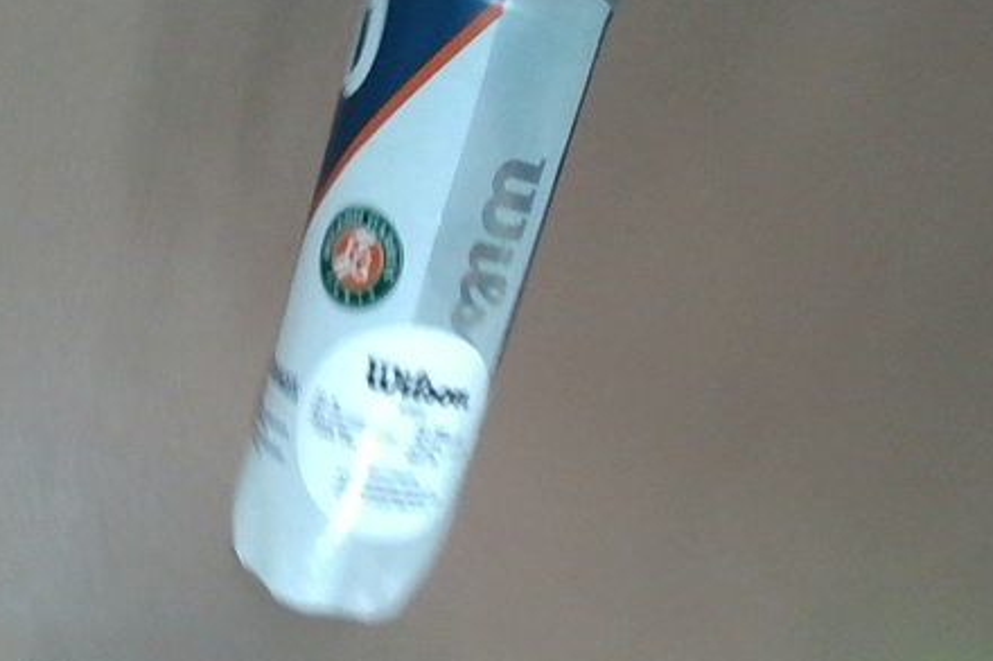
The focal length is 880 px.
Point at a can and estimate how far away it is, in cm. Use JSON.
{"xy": [481, 21], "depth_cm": 23.9}
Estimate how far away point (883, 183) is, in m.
0.349
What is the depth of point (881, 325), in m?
0.371
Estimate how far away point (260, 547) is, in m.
0.295
